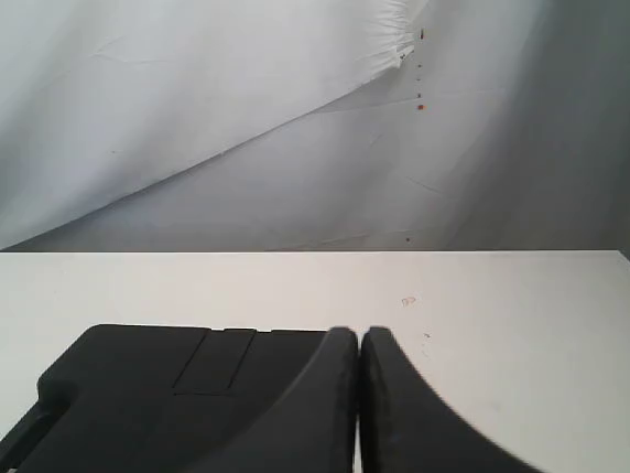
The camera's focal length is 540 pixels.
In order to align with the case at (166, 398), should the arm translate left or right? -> left
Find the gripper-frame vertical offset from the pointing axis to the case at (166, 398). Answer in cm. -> 14.8 down
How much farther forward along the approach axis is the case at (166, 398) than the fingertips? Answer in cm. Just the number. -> 20.1
